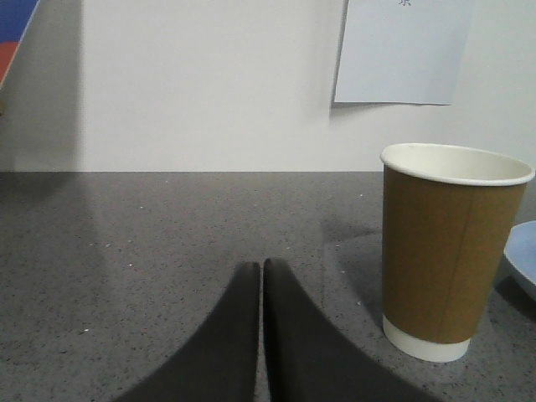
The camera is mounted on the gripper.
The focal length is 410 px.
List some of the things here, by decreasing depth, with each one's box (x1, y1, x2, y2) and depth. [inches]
- white paper sheet: [334, 0, 475, 105], 25.0 in
- brown paper cup: [381, 144, 534, 362], 9.1 in

